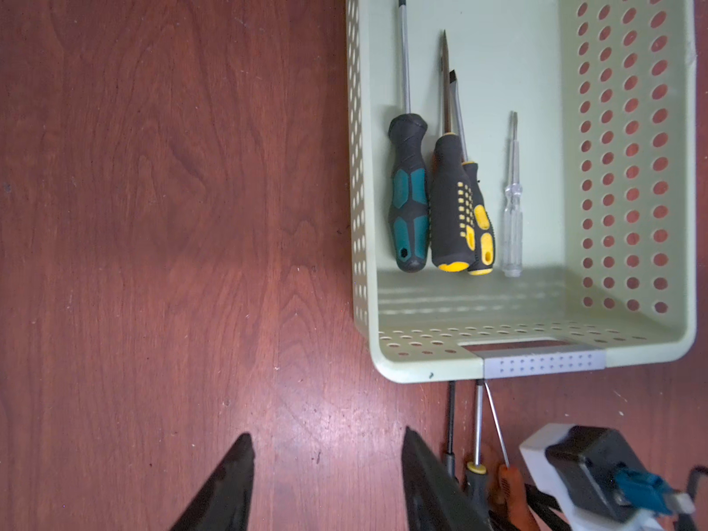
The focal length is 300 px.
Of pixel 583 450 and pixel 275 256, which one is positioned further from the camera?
pixel 275 256

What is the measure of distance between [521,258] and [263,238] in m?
0.215

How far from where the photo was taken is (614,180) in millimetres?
243

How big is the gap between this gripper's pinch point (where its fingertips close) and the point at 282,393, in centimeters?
15.1

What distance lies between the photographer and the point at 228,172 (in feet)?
0.737

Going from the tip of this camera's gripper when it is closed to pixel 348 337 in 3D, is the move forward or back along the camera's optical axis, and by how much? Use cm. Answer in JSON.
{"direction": "forward", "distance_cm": 14.7}

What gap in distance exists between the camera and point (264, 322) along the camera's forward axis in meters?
0.229

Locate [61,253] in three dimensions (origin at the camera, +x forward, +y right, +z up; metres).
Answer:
(0.200, -0.212, 0.008)

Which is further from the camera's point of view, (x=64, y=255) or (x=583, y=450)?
(x=64, y=255)

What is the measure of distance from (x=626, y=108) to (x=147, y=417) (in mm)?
415

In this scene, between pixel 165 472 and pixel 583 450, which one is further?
pixel 165 472

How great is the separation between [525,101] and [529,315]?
0.579ft

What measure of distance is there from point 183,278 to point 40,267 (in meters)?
0.098

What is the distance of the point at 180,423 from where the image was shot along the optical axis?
215 millimetres

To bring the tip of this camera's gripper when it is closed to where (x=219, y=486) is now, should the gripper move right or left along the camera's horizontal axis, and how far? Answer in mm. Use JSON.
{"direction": "left", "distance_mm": 25}

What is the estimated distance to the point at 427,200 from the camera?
0.739ft

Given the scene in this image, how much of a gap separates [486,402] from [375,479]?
0.367 ft

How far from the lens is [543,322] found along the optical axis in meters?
0.260

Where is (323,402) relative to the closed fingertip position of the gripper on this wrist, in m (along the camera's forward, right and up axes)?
(0.143, -0.018, -0.052)

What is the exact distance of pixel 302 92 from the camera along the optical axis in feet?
0.777

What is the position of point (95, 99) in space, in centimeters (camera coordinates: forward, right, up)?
(20.6, -19.1, 11.4)

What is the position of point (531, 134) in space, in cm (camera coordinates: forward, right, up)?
(27.6, 15.5, 10.8)

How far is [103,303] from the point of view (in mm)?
205

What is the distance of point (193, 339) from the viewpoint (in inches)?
8.56

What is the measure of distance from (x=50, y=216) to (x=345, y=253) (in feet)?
0.714
